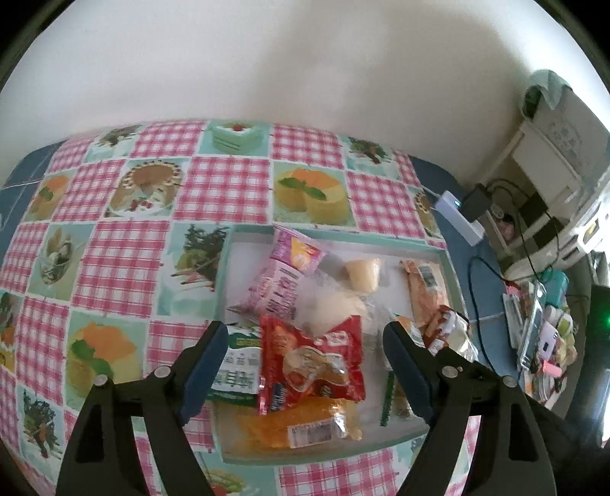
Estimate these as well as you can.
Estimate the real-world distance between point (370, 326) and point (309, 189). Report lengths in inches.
~8.3 inches
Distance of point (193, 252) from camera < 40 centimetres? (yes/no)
Yes
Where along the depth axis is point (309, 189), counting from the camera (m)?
~0.325 metres
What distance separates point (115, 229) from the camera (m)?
~0.227 metres
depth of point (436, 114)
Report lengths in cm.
~37.3 centimetres
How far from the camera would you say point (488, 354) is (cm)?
~26.1 centimetres
